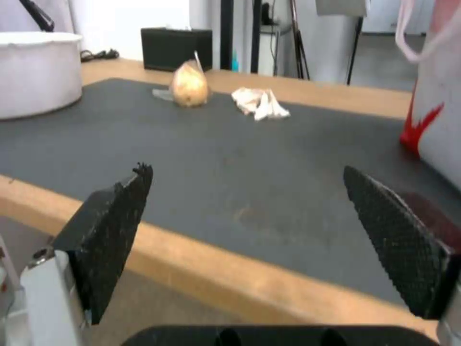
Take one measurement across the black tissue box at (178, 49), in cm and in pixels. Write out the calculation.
Actual size ~ 23.7 cm
Edge pixels: (142, 49), (212, 49)
Apparent size = 212 - 142 = 70 px
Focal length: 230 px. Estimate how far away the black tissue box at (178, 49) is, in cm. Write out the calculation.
Depth = focal length * actual size / apparent size = 230 * 23.7 / 70 = 77.9 cm
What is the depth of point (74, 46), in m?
0.463
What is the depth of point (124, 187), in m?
0.097
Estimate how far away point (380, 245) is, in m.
0.097
